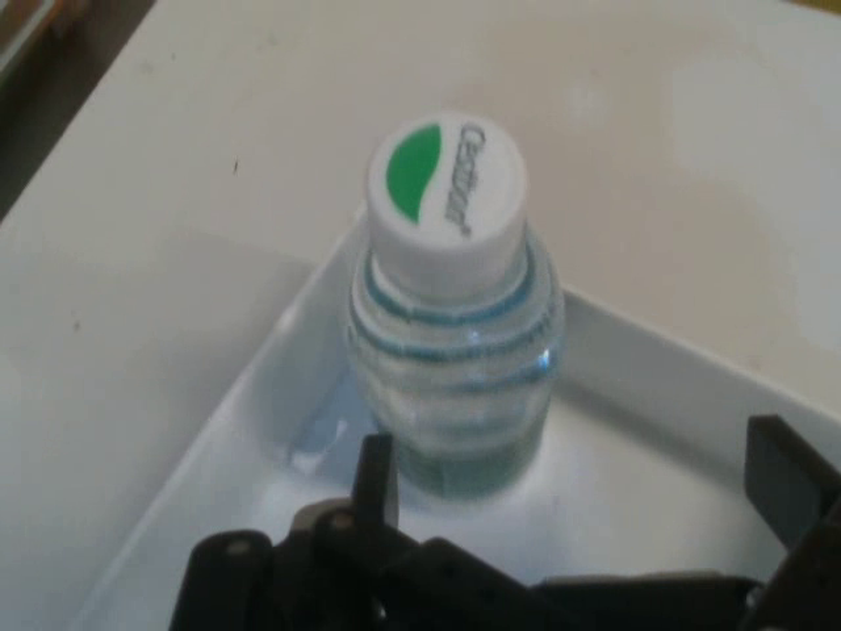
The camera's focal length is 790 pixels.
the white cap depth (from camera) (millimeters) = 166
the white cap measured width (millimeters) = 32
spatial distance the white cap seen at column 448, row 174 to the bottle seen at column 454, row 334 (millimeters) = 43
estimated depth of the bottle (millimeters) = 192
